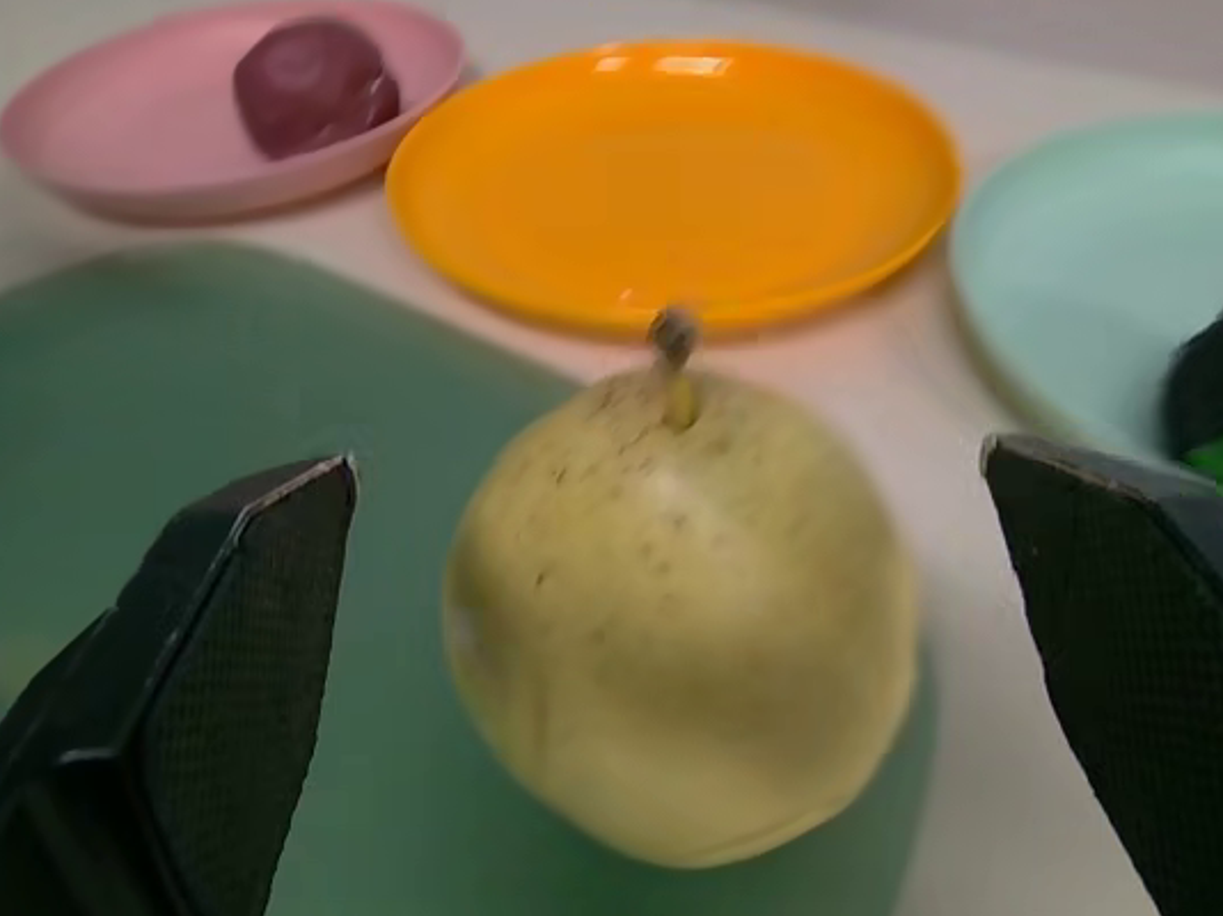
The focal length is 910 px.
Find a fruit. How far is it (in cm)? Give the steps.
Pixel: (314, 85)
Opposite edges: (240, 108), (380, 58)
Apparent span = √((380 - 240)² + (108 - 58)²) = 149 px
True span ≈ 5.6 cm
Distance = focal length × true span / apparent span = 910 × 5.6 / 149 = 34.2 cm
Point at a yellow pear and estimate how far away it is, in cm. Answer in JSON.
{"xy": [681, 617], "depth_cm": 10.5}
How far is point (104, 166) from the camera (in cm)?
38.2
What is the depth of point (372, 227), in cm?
33.5
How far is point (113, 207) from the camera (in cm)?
34.1
